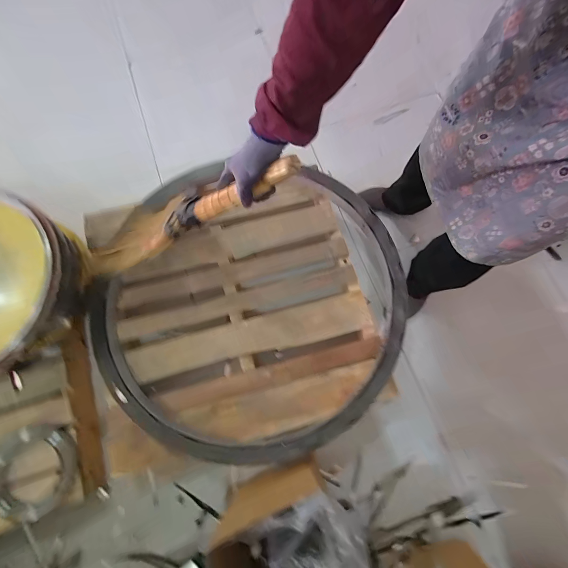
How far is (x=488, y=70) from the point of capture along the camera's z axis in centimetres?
46.1

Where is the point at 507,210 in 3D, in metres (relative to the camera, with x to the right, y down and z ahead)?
(0.423, -0.136, 0.506)

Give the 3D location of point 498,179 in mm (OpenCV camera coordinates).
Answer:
(415, -200, 522)

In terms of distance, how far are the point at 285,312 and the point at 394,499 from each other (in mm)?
629

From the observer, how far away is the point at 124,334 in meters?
0.815

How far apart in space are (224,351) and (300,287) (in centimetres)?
30.3

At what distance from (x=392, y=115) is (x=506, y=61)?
0.796 metres

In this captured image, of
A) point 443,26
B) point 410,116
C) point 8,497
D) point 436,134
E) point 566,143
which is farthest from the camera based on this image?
point 410,116

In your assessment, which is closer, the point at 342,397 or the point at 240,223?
the point at 342,397

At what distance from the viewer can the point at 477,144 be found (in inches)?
19.50

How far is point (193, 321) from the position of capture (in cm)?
81.9

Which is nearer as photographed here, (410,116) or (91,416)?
(91,416)

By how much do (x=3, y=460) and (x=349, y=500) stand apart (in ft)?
2.985

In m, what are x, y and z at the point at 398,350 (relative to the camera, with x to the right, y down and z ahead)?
(0.324, 0.190, 0.753)

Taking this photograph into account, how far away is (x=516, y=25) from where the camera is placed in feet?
1.330

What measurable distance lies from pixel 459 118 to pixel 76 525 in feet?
4.659

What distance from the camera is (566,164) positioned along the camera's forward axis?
1.377ft

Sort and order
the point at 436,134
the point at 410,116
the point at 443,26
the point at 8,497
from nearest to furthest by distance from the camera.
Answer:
the point at 436,134 < the point at 8,497 < the point at 443,26 < the point at 410,116

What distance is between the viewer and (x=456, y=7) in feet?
3.063

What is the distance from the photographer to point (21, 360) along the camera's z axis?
30.99 inches

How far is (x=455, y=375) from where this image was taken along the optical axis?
68.5cm

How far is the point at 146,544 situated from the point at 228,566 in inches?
10.30
